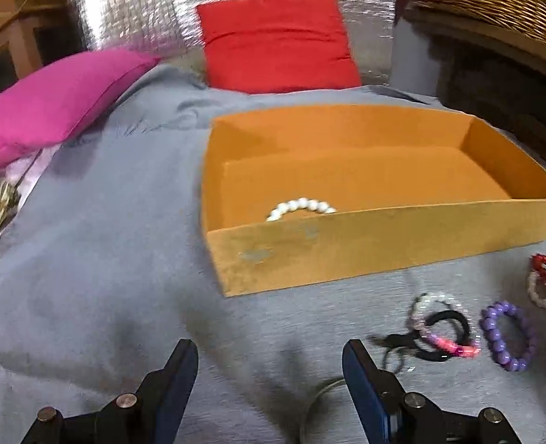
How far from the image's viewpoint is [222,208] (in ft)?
0.88

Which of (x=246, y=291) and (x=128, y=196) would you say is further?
(x=128, y=196)

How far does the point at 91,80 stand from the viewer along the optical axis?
0.36 m

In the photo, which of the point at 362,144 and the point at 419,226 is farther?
the point at 362,144

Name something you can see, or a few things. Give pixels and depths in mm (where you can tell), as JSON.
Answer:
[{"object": "purple bead bracelet", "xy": [507, 337]}, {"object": "thin metal bangle", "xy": [315, 436]}, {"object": "grey blanket", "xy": [91, 278], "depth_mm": 219}, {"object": "magenta pillow", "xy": [50, 105], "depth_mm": 287}, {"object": "red cushion", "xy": [278, 40], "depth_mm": 650}]

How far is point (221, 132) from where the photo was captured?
1.005ft

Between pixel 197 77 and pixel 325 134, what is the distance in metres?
0.37

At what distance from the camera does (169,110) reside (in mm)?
447

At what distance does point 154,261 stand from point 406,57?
104.6cm

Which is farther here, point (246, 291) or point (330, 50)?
point (330, 50)

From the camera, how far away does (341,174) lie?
0.30 meters

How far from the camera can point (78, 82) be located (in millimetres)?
337

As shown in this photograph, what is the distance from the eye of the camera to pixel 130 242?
24.9 centimetres

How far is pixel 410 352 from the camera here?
15.1 cm

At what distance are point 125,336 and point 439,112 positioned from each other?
428 millimetres

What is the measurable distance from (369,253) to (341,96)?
472mm

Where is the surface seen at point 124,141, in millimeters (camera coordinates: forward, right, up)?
(410, -239, 141)

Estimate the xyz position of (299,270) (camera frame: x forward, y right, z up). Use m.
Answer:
(0.183, 0.017, -0.032)
